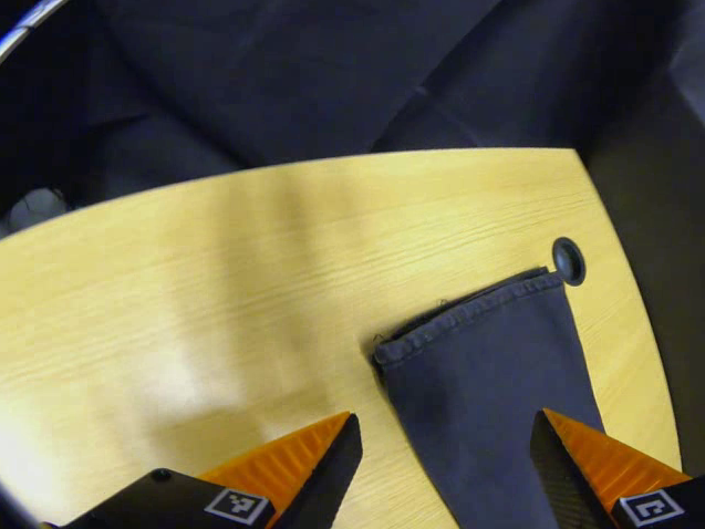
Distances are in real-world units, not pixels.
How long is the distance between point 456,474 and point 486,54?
51.9cm

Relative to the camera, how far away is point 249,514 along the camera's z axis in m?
0.065

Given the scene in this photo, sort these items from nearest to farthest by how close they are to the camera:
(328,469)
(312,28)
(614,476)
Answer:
(614,476), (328,469), (312,28)

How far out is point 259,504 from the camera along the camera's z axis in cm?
7.1

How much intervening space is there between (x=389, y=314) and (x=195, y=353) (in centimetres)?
9.9

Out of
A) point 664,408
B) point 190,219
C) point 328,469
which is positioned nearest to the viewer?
point 328,469

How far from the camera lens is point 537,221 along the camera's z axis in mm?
253

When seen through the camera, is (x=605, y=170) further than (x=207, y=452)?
Yes

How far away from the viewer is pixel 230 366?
0.145 metres

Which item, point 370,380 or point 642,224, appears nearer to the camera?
point 370,380

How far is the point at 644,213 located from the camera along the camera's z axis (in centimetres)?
31.3

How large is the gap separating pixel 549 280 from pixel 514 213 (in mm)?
65

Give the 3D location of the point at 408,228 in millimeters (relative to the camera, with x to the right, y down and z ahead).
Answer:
(32, -24, 203)

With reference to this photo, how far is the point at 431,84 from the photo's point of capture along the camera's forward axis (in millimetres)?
443

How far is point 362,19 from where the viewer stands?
0.358 metres

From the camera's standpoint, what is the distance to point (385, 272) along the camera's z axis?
0.618ft

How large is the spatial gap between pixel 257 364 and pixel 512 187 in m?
0.231

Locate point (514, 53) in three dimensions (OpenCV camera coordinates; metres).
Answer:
(0.187, -0.328, 0.360)

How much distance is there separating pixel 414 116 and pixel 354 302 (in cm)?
44.2

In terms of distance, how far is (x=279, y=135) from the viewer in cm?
57.0

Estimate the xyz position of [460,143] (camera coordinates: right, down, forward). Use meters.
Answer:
(0.168, -0.232, 0.539)

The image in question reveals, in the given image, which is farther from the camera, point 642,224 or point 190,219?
point 642,224

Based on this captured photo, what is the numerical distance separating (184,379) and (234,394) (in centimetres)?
2.4
